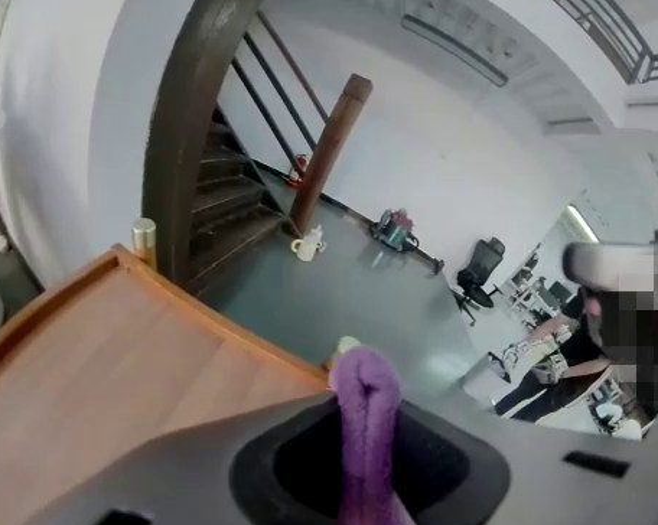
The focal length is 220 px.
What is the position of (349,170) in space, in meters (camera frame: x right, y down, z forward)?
(0.239, -1.151, 2.648)

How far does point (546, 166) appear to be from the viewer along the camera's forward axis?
1.956 m

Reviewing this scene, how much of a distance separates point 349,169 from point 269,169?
3.470 feet

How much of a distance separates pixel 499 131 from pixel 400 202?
1579mm

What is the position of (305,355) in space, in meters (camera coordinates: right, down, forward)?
(-0.117, 0.423, 0.945)

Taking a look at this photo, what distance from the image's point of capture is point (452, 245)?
272.5cm

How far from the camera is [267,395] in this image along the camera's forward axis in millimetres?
155

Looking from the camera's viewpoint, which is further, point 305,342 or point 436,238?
point 436,238

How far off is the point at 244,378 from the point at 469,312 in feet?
10.374

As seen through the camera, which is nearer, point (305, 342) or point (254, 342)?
point (254, 342)

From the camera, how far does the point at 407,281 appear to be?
203.6 centimetres

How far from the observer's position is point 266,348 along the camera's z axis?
18.2 cm

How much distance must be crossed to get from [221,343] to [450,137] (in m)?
2.990

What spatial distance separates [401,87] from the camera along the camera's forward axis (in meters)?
2.102

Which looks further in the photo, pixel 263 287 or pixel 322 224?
pixel 322 224

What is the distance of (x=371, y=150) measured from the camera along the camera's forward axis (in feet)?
8.171

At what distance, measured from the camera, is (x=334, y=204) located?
2847mm

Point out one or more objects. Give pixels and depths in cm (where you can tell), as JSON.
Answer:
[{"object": "tabletop", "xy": [116, 361]}, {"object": "purple cloth", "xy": [368, 453], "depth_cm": 7.0}]
